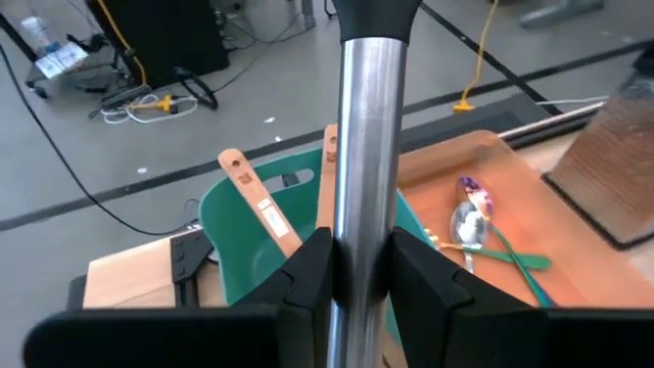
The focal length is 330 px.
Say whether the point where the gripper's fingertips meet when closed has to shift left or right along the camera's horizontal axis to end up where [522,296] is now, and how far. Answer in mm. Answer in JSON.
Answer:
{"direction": "right", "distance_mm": 202}

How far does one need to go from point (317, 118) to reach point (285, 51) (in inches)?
31.02

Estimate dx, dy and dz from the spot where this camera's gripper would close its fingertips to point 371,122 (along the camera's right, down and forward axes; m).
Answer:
(0.001, -0.036, -0.020)

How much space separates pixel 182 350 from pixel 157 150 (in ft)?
6.558

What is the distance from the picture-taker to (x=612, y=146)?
363 millimetres

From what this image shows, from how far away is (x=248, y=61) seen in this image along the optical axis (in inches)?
90.46

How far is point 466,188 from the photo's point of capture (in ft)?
1.386

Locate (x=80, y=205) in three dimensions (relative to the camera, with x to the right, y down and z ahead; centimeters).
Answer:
(-121.8, 9.3, 159.9)

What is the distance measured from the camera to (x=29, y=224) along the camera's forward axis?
1557 mm

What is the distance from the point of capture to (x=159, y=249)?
425 millimetres

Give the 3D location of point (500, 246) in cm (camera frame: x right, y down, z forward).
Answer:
(20.5, 7.2, 39.6)

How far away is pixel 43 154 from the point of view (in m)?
1.850

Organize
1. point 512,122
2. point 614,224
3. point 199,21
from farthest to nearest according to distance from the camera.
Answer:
point 199,21 > point 512,122 > point 614,224

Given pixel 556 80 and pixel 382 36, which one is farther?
pixel 556 80

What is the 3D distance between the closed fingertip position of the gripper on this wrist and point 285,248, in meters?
0.209

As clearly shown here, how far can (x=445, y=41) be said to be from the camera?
234.9cm

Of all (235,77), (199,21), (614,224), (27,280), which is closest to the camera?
(614,224)

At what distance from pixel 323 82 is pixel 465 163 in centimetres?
178.3

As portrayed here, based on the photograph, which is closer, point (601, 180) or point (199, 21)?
point (601, 180)

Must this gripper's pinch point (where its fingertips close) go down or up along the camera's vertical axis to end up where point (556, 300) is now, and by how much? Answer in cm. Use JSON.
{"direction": "down", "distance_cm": 10.3}

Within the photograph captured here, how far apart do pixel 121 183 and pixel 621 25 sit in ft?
11.108

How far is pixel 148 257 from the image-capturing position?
1.379 feet

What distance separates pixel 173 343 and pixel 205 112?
2.119 metres

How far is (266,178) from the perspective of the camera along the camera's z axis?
34.8 cm

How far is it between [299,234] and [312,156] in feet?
0.370

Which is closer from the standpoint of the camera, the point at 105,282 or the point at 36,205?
the point at 105,282

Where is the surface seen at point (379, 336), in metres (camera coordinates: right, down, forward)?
(0.015, 0.044, 0.097)
